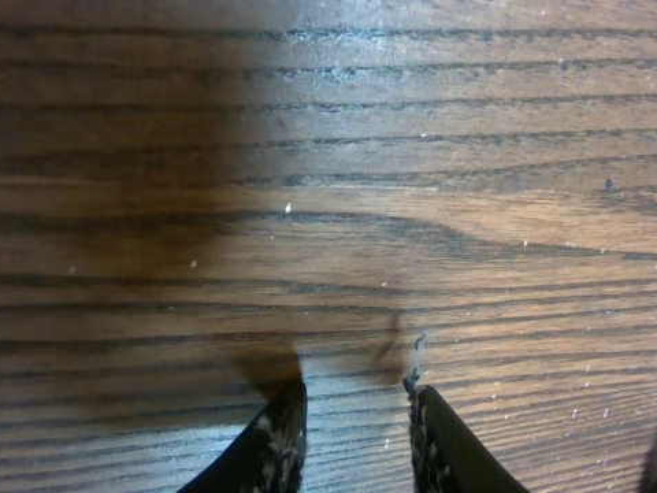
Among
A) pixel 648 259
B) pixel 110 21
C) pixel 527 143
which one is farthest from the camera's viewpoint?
pixel 648 259

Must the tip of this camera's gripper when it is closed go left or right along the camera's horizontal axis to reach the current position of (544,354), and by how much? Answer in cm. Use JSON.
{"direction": "right", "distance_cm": 5.0}

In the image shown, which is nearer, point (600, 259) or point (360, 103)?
point (360, 103)

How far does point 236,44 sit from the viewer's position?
72mm

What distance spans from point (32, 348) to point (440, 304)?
0.257 ft

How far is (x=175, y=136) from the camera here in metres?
0.074

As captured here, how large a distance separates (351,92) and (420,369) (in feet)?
0.210

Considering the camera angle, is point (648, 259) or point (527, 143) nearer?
point (527, 143)

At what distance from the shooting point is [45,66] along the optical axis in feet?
0.221

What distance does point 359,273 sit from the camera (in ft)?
0.298

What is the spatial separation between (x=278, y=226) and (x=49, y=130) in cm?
3.8

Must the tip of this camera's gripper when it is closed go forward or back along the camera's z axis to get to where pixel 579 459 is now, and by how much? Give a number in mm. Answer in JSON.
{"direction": "forward", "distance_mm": 37}

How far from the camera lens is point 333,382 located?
0.322ft

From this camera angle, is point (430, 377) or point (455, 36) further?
point (430, 377)

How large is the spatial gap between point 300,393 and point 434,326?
34mm

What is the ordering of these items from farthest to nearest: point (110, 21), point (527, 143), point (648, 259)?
point (648, 259) → point (527, 143) → point (110, 21)

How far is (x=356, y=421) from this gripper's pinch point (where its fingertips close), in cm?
1.1

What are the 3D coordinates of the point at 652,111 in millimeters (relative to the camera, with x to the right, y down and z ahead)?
(75, -31, 96)

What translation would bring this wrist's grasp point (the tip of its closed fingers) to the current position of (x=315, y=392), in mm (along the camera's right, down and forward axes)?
(-10, -2, 3)

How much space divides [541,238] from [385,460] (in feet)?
0.218

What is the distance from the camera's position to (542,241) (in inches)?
3.95

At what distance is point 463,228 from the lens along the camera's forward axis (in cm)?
9.4

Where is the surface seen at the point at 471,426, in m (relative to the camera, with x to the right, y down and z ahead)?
(0.038, 0.047, 0.114)

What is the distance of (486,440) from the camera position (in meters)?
0.117

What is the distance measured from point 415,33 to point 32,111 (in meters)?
0.062

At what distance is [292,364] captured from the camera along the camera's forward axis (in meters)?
0.094

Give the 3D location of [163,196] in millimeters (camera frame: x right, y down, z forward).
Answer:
(-27, -8, 77)
